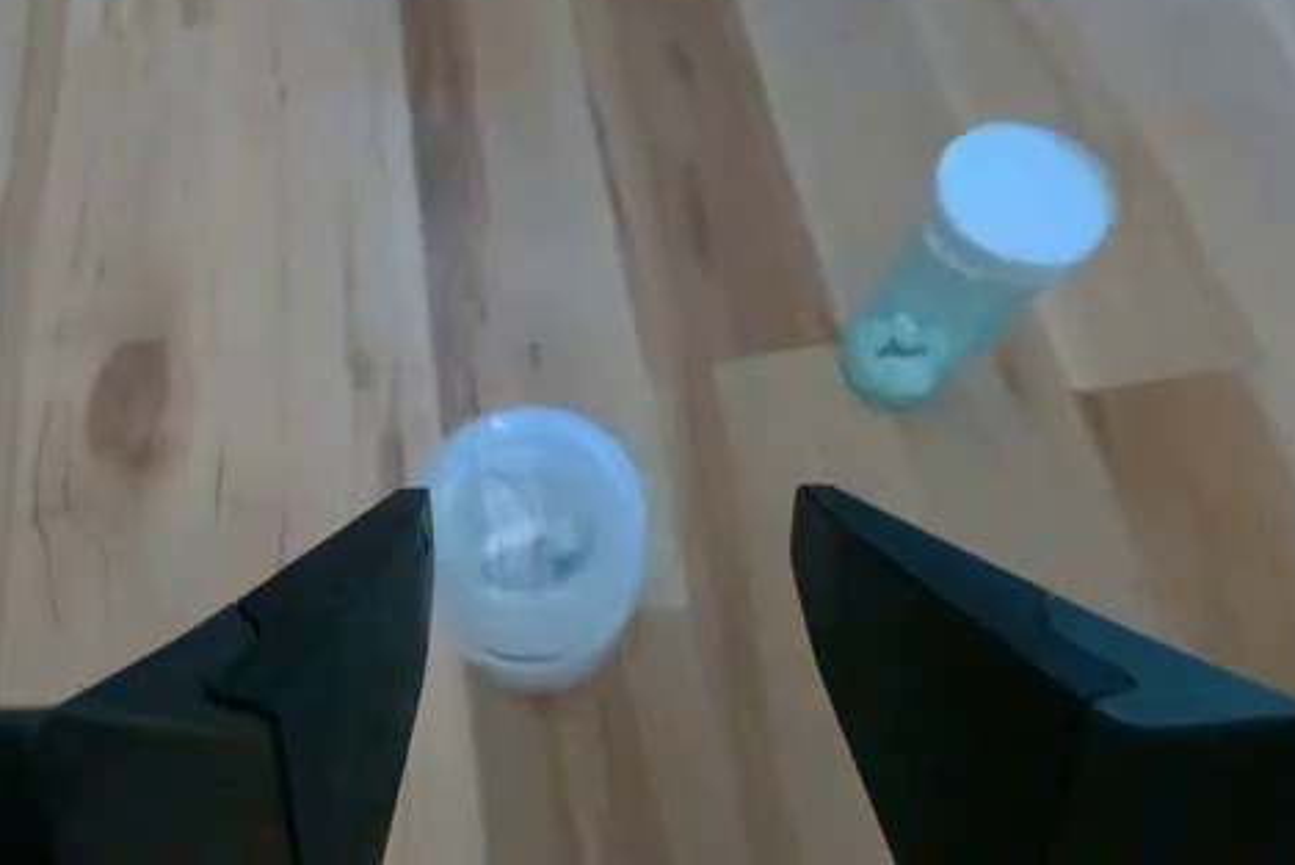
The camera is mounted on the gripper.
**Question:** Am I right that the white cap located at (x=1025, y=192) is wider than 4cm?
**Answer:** No.

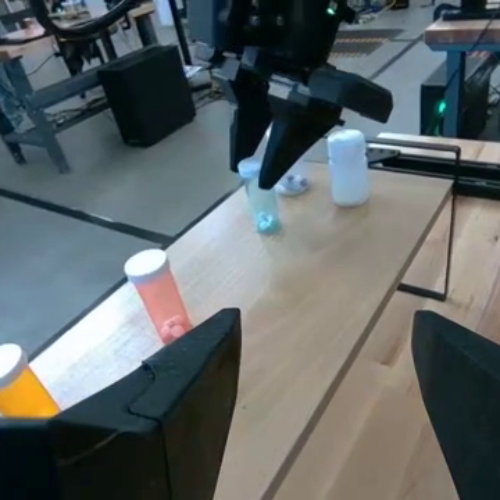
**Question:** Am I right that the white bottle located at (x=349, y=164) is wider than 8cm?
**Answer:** No.

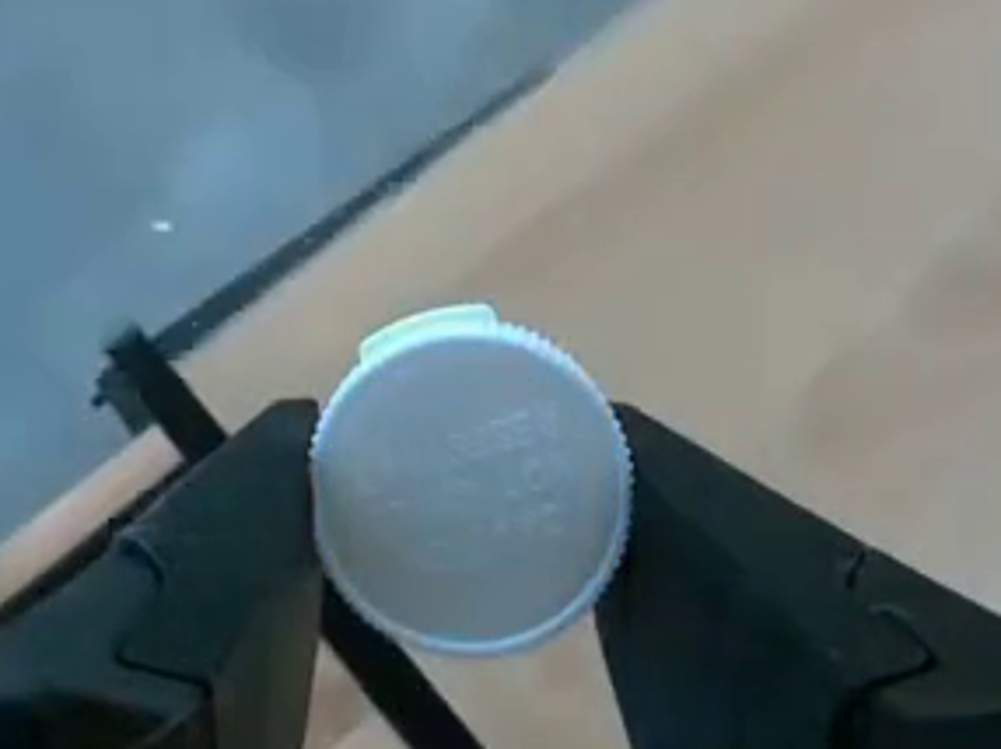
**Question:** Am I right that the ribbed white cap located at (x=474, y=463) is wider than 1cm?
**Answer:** Yes.

